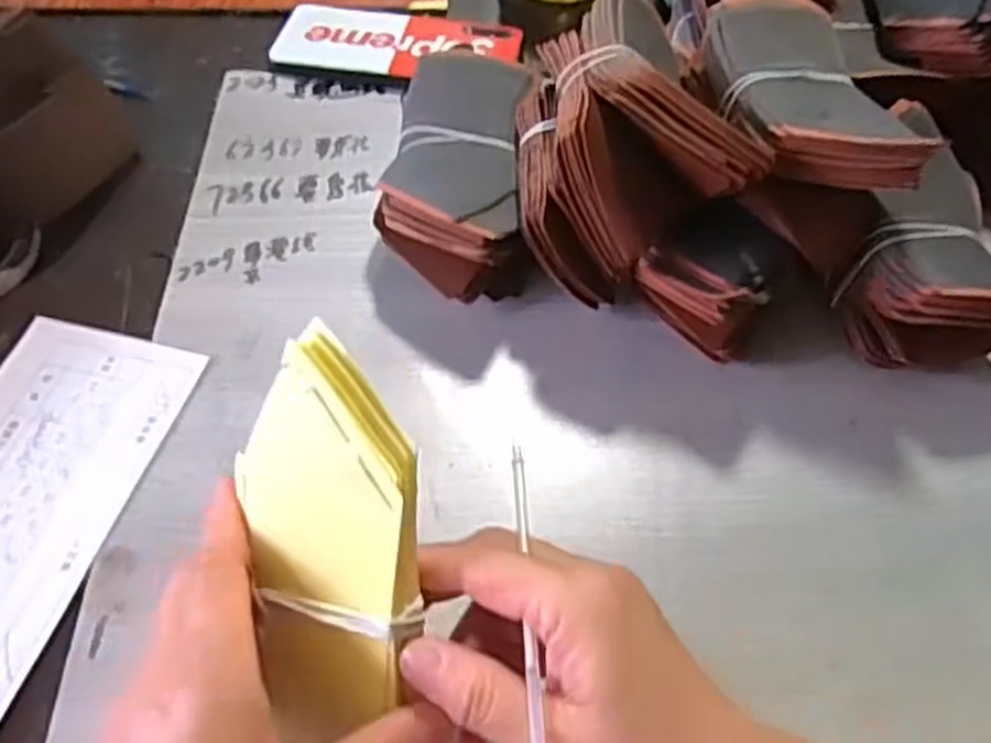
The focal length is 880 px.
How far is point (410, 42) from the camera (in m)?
0.599
